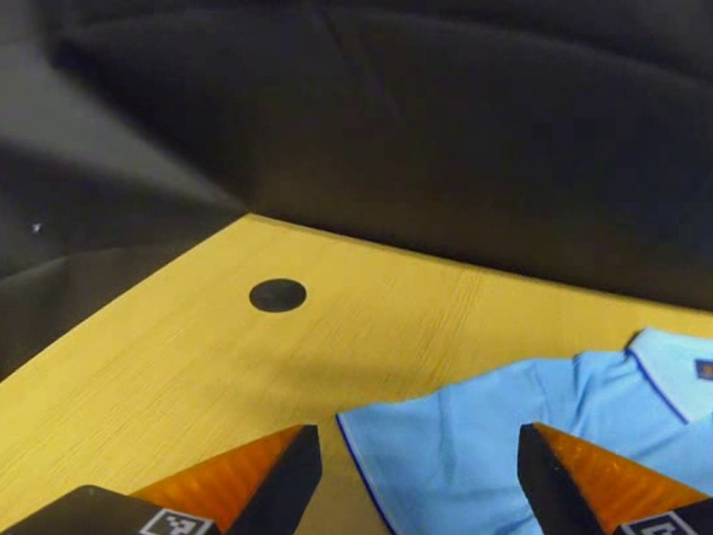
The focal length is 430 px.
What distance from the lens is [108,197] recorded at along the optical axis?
44.1 centimetres

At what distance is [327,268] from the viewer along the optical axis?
0.402 metres

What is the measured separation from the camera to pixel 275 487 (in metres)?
0.108

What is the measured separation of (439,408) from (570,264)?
0.680ft

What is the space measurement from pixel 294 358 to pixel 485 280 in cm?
19.8

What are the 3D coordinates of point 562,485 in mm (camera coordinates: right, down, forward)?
(53, 70, 93)

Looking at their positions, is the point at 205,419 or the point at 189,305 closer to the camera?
the point at 205,419

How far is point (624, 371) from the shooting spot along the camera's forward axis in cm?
29.8

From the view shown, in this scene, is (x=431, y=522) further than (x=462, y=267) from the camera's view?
No

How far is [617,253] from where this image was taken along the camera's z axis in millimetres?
328

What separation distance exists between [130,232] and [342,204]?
0.274 meters

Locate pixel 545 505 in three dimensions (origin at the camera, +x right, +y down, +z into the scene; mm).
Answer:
(52, 83, 100)

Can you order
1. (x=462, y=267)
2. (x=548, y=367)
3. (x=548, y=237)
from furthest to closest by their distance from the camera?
(x=462, y=267)
(x=548, y=237)
(x=548, y=367)

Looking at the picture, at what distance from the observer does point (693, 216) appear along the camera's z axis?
26.3cm

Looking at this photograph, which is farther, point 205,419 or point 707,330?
point 707,330

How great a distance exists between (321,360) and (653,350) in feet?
0.937

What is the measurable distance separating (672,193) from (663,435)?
0.711 feet

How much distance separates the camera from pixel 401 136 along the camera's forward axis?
1.071 ft

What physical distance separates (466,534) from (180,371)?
0.739 ft

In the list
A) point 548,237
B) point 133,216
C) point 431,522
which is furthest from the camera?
point 133,216

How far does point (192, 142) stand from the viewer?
0.412 meters

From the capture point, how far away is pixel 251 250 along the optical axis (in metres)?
0.430

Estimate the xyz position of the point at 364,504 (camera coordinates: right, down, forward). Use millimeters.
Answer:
(-3, 153, 208)
